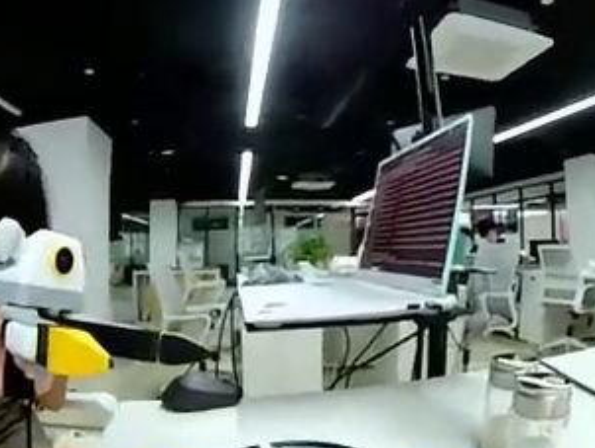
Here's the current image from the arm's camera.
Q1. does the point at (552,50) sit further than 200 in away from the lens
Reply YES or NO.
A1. NO

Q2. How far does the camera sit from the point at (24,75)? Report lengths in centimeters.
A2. 311.1

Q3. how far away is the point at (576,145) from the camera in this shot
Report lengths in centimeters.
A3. 462.6

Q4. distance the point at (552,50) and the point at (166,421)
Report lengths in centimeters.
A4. 384.3

